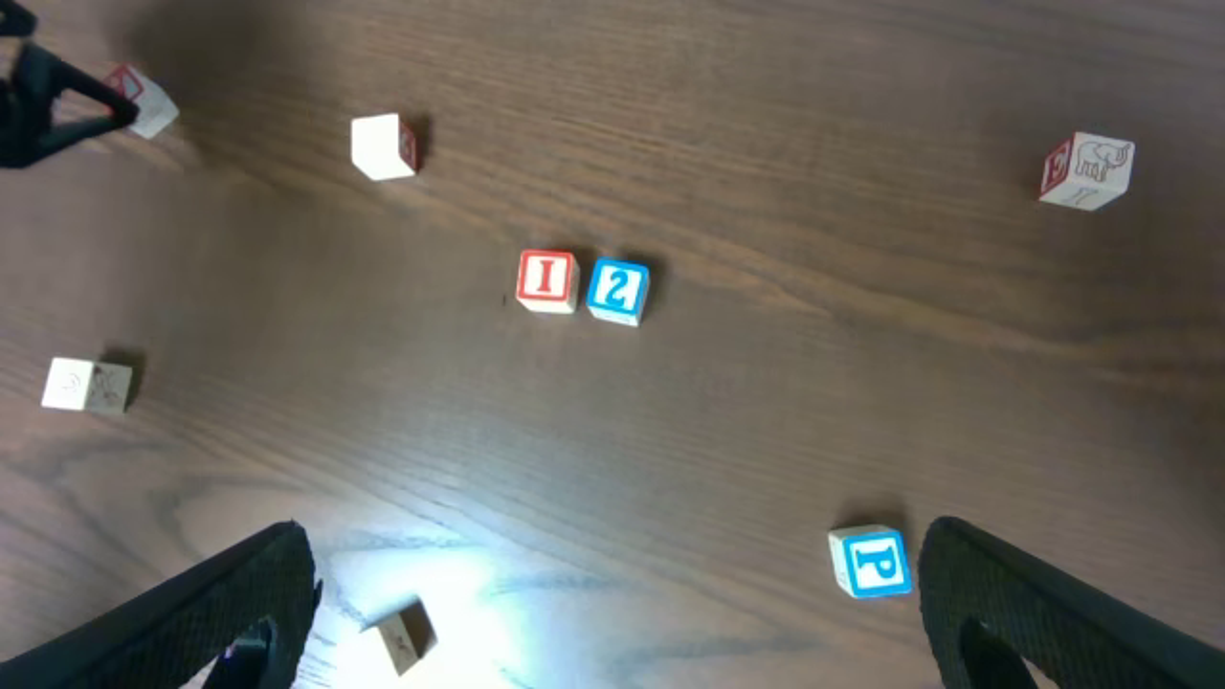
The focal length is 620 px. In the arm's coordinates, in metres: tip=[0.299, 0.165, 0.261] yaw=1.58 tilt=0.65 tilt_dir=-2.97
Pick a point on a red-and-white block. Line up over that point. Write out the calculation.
Red-and-white block: at (546, 293)
Going straight down, the gripper lands at: (664, 501)
Offset right in the image ≈ -0.065 m
Offset up in the image ≈ 0.115 m
Image right, in the arm's axes = (cos(yaw), sin(yaw)) = (cos(1.58), sin(1.58)) = (-0.009, 1.000)
Image up, in the arm's axes = (-sin(yaw), cos(yaw)) = (-1.000, -0.009)
Move = offset right * image right + offset up * image up = -0.065 * (-0.009, 1.000) + 0.115 * (-1.000, -0.009) = (-0.114, -0.066) m
Target = tip + move = (0.299, 0.165) + (-0.114, -0.066) = (0.185, 0.099) m
Distance to move = sqrt((-0.114)^2 + (-0.066)^2) = 0.132 m
Lined up already (within 0.02 m)? 0.132 >= 0.02, so no
